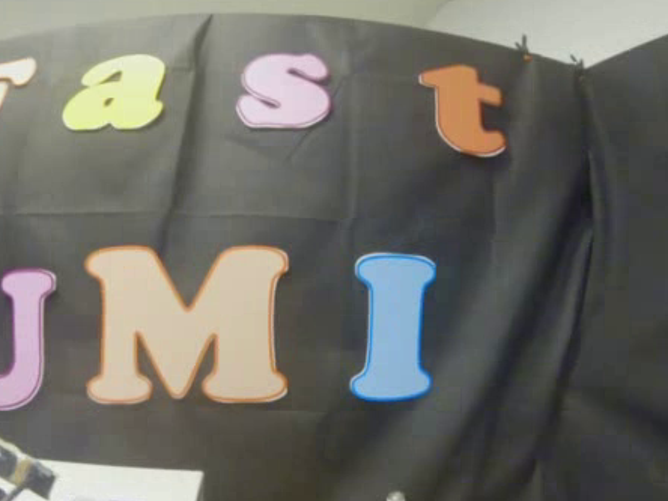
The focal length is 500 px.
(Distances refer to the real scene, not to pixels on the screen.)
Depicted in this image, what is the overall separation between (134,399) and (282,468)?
33.9 cm

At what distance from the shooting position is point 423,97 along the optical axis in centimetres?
116.2

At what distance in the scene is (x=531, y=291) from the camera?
3.325ft

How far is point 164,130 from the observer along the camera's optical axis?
1.028 m

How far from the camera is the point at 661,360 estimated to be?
0.790 metres

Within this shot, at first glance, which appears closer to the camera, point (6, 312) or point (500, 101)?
point (6, 312)

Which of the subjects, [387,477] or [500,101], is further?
[500,101]

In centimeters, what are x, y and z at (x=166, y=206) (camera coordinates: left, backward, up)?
(34.1, -96.8, 11.5)

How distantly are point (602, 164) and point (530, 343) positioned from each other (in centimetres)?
56.5

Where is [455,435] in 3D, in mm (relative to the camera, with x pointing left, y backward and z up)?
(-263, -926, -426)

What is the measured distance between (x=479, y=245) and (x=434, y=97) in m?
0.451

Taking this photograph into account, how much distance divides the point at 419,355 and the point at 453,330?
10.4cm

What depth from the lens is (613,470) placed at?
0.806 metres

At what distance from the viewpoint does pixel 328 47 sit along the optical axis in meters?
1.160

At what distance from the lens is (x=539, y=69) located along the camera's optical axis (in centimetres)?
123.0

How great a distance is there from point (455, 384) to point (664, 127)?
0.868 m

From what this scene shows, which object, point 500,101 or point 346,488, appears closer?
point 346,488

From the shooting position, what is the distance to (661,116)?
3.049 ft

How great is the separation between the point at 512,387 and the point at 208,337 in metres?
0.674

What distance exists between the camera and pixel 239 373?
0.905m

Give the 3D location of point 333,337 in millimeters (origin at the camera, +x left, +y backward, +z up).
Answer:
(1, -969, -199)
